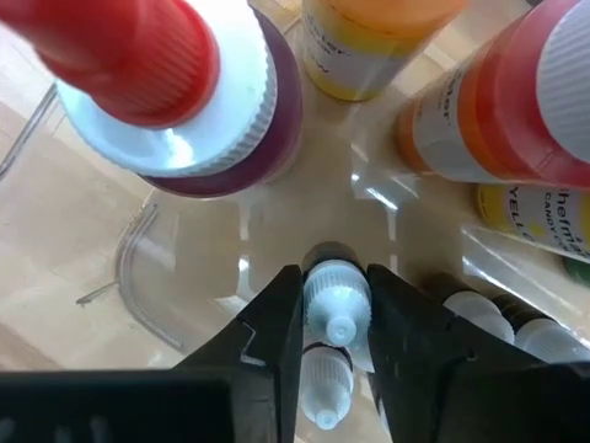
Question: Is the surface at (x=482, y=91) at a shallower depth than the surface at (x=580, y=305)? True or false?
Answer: True.

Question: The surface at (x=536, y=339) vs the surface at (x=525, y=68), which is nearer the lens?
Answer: The surface at (x=525, y=68).

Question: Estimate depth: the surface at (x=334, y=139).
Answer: 0.148 m.

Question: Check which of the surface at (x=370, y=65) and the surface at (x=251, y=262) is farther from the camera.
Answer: The surface at (x=251, y=262).

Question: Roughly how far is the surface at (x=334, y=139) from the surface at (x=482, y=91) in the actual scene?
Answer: 0.075 m.

